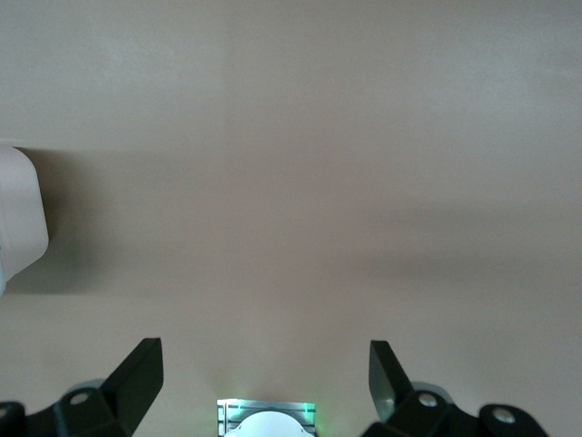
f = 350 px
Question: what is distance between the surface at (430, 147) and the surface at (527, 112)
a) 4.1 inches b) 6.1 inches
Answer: b

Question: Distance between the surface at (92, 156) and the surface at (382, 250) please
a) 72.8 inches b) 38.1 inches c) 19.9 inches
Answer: c

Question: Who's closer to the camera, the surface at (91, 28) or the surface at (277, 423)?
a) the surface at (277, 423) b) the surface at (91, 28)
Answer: b

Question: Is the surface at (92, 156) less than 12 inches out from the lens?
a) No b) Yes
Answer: a

